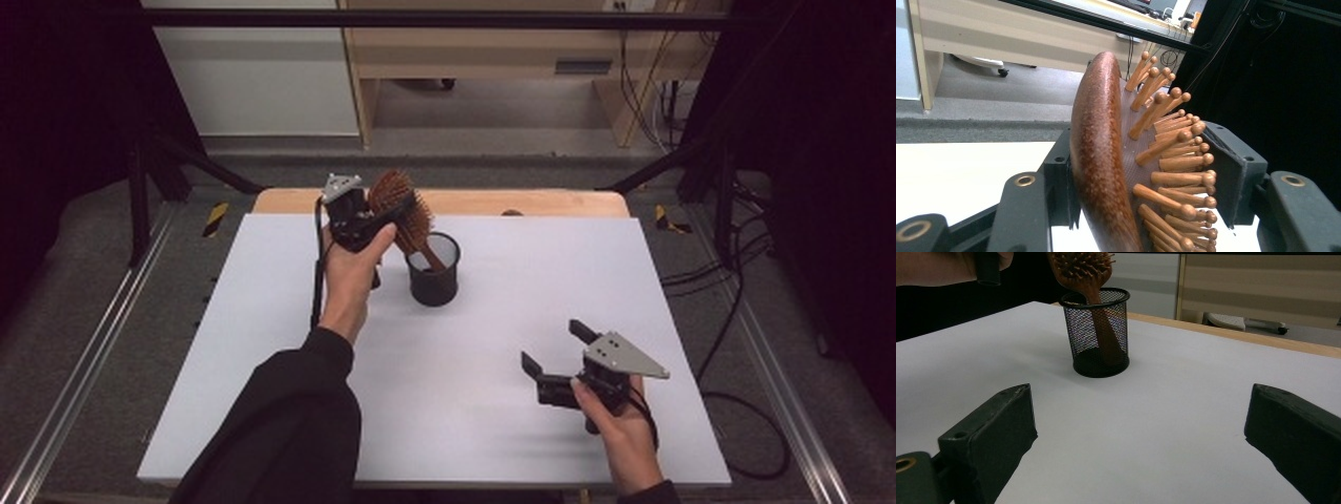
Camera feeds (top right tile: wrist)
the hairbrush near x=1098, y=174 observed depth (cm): 6.2
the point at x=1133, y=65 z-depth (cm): 152.7
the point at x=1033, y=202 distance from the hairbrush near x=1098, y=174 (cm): 2.0
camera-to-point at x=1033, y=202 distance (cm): 6.2
